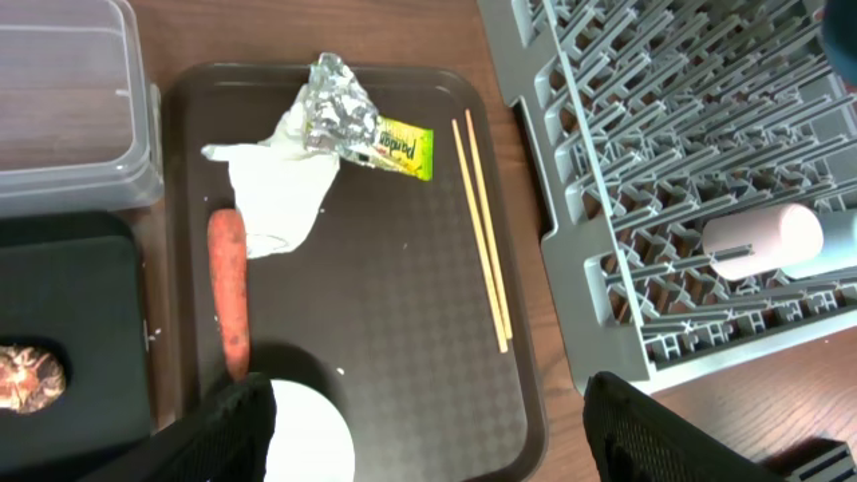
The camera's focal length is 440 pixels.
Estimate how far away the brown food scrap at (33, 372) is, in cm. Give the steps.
True span ≈ 4.3 cm
Endpoints: (33, 347), (33, 411)
Span in the image = 411 - 347 = 64 px
Distance = focal length × true span / span in the image = 440 × 4.3 / 64 = 29.6 cm
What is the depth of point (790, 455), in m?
0.490
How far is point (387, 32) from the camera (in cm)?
46.4
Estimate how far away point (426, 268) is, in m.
0.411
